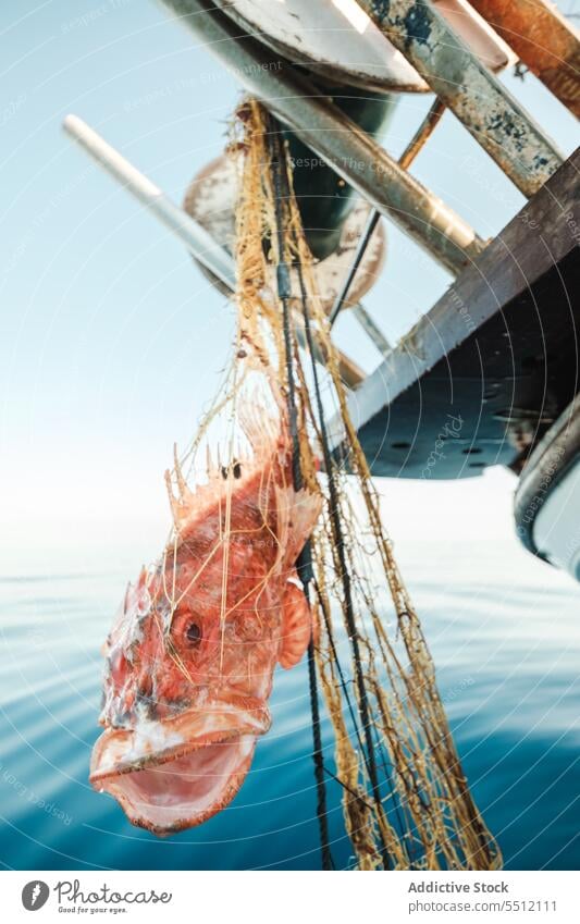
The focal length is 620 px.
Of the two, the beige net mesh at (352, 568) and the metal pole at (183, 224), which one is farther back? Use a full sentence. When the beige net mesh at (352, 568) and the metal pole at (183, 224) are compared by camera distance, the farther is the metal pole.
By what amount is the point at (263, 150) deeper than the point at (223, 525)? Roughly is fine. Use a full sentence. The point at (263, 150) is farther from the camera than the point at (223, 525) by 5 inches.
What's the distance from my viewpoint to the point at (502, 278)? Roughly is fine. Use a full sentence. Judging by eye, the point at (502, 278) is 19 inches from the camera.
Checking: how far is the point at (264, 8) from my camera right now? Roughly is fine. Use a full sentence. The camera is separated from the point at (264, 8) by 22 inches.
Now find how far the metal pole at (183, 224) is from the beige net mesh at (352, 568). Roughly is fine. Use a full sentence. Between the beige net mesh at (352, 568) and the metal pole at (183, 224), the distance is 23 inches.
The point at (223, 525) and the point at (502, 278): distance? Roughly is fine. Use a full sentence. In the real scene, the point at (223, 525) and the point at (502, 278) are separated by 12 inches, point to point.
